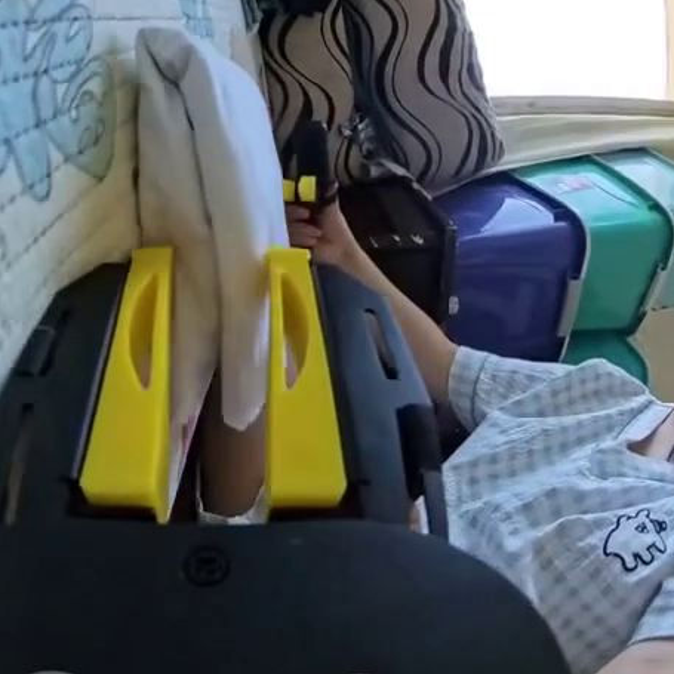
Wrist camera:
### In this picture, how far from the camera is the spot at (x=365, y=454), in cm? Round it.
Approximately 8 cm.

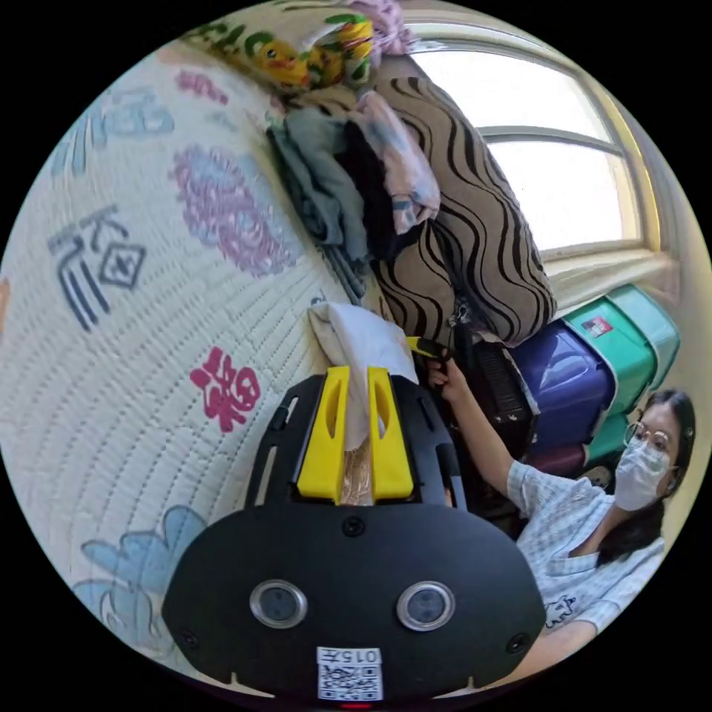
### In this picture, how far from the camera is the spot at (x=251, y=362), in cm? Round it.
Approximately 14 cm.

